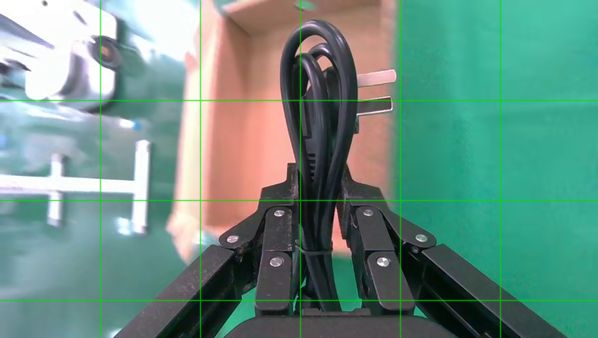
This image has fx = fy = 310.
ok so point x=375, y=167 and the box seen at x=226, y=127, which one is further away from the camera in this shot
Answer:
The box seen at x=226, y=127
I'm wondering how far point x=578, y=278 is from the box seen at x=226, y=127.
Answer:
~30.0 cm
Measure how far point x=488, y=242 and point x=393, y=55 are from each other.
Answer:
~16.6 cm
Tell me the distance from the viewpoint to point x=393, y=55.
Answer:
~26.0 cm
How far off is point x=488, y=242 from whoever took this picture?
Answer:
~21.8 cm
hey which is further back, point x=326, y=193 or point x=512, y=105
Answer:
Point x=512, y=105
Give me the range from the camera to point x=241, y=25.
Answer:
~31.3 cm
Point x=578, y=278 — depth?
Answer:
~19.1 cm
